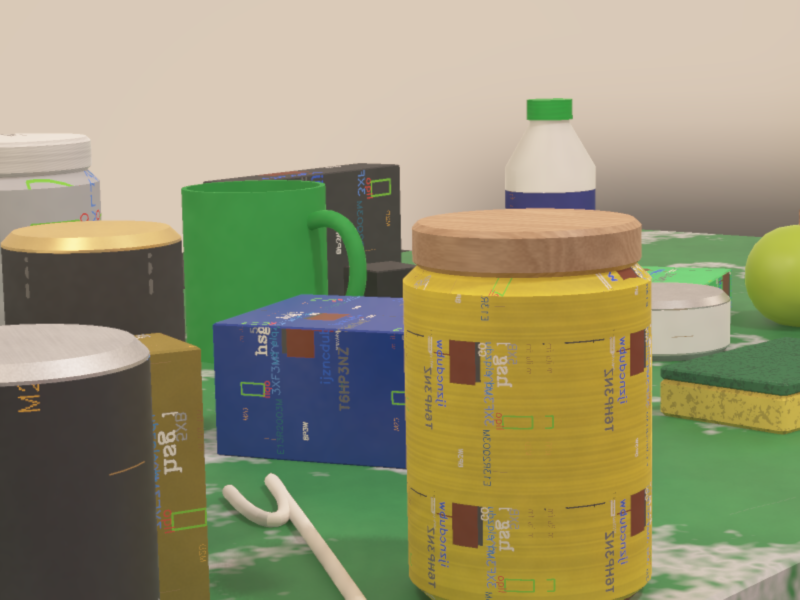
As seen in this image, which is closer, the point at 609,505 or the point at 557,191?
the point at 609,505

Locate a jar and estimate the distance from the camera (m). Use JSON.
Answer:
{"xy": [528, 406], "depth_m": 0.600}

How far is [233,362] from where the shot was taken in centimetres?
85.2

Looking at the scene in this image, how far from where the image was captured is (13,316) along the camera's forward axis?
26.75 inches

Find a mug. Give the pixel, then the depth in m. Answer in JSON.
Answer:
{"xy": [257, 249], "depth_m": 1.081}

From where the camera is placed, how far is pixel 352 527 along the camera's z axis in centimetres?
73.5

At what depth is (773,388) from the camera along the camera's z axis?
879 millimetres

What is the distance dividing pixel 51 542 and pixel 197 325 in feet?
2.017

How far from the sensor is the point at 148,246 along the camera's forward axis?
673 mm

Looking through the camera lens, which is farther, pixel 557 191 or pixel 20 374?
pixel 557 191

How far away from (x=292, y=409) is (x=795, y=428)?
0.238 meters

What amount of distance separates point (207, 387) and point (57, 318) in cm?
36.1

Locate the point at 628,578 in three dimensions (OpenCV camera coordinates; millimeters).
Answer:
(76, 92, 622)

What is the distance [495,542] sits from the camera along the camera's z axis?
1.997 feet

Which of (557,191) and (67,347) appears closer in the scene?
(67,347)

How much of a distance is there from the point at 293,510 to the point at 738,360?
0.293 meters

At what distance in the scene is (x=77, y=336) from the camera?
0.527 metres

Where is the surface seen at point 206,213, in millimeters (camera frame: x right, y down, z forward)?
(-112, -50, 1085)

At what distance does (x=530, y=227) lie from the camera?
609mm
